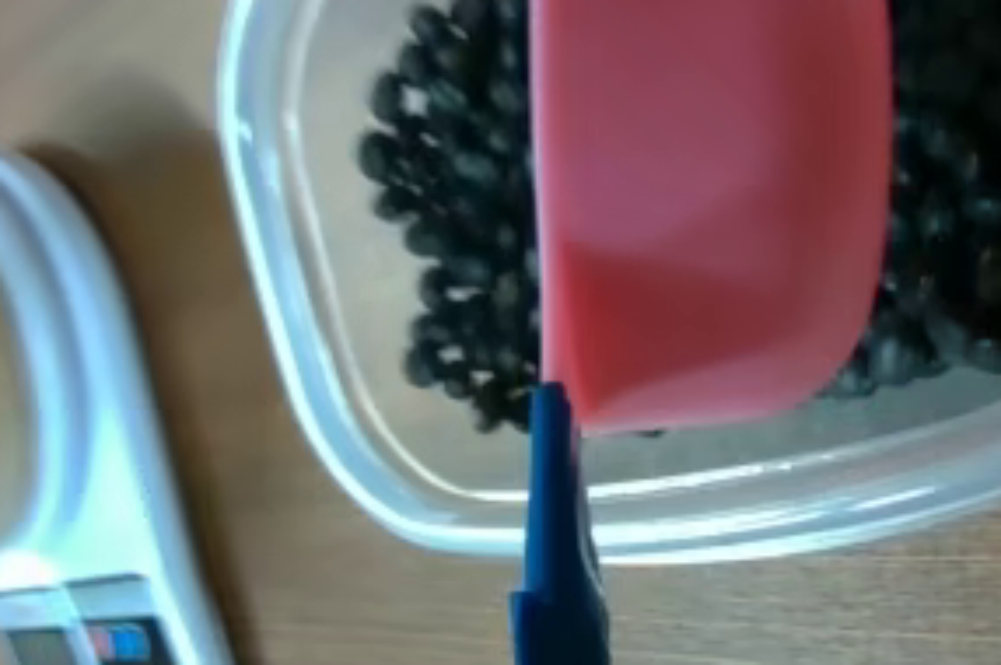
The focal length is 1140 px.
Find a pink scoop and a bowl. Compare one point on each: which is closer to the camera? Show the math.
Pink scoop: at (712, 54), depth ≈ 12.7 cm
Bowl: at (820, 477), depth ≈ 15.3 cm
Comparison: 12.7 < 15.3
Closer: pink scoop
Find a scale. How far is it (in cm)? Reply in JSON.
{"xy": [89, 593], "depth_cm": 40.0}
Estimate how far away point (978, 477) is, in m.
0.13
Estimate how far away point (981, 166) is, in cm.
15.5
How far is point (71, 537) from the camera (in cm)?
39.7
